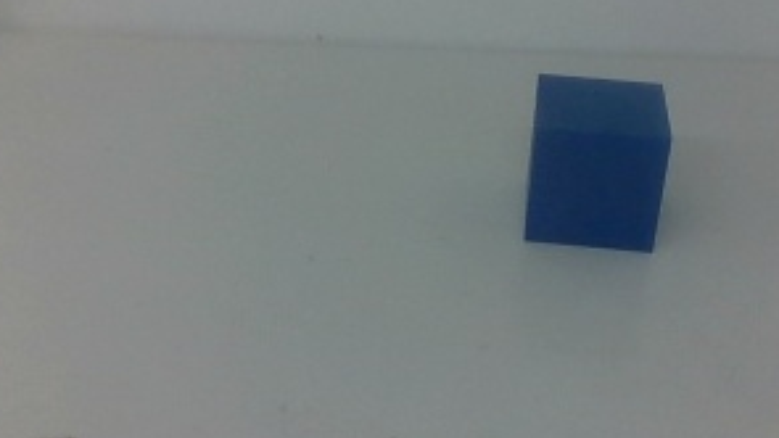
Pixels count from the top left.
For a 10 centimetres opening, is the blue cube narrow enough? Yes.
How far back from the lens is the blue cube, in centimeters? 44.1
